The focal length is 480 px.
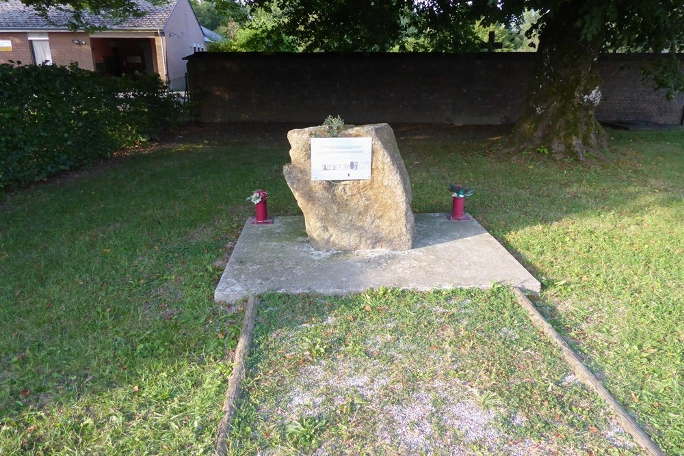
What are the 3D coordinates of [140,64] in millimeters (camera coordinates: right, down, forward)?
(-12233, -9927, 29312)

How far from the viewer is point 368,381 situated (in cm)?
314

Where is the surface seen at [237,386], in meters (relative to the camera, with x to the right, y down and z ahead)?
(-0.66, 1.00, 3.04)

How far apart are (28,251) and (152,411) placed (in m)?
3.36

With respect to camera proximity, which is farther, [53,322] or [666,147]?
[666,147]

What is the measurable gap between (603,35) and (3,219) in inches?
412

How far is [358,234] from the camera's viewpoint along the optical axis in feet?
16.7

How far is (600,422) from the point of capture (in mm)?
2779

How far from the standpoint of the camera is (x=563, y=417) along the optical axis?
2.82 m

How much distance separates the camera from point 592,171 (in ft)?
28.6

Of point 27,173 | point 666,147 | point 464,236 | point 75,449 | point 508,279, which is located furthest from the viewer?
point 666,147

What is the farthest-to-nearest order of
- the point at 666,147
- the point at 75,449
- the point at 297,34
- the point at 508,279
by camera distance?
the point at 297,34
the point at 666,147
the point at 508,279
the point at 75,449

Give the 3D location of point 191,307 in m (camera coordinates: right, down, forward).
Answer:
(-1.28, 0.68, 4.11)

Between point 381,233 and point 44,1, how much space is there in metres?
9.81

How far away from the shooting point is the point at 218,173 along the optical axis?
8.80 meters

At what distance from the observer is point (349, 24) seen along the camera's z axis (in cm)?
1416

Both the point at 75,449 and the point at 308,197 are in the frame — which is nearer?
the point at 75,449

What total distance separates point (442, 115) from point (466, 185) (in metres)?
8.35

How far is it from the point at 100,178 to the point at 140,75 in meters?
4.69

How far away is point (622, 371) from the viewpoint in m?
3.23

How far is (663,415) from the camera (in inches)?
112

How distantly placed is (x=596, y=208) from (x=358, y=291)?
4.21 metres

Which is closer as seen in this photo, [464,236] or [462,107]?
[464,236]
